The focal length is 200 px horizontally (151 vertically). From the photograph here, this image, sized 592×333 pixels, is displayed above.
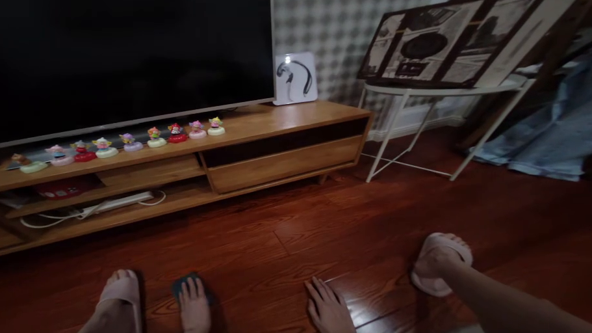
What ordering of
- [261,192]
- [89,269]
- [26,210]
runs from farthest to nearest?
[261,192] > [89,269] > [26,210]

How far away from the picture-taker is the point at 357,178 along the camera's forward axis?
1127 millimetres

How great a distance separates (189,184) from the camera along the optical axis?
767mm

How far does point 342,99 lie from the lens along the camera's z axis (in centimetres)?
119.3

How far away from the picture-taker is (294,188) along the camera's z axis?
1019 millimetres

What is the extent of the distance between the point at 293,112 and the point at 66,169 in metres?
0.792

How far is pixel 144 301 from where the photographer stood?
1.637 feet

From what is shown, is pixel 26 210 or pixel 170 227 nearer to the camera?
pixel 26 210

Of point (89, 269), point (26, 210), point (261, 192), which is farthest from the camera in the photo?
point (261, 192)

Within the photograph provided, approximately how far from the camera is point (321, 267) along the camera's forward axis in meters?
0.671

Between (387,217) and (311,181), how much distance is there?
34.0cm

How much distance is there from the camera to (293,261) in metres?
0.674

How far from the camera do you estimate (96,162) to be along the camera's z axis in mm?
438

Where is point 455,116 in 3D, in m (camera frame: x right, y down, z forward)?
(1.051, -0.459, 1.762)

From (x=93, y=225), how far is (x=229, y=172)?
51.5cm

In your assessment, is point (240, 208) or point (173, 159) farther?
point (240, 208)

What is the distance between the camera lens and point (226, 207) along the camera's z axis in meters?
0.855

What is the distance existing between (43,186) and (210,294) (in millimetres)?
632

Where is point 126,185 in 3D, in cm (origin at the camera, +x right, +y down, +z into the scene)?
(-53.3, 8.1, 53.8)

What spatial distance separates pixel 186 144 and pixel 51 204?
0.486 meters

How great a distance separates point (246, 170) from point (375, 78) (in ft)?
2.293

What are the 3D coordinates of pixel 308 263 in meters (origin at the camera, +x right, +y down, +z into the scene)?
(0.033, 0.404, 0.678)
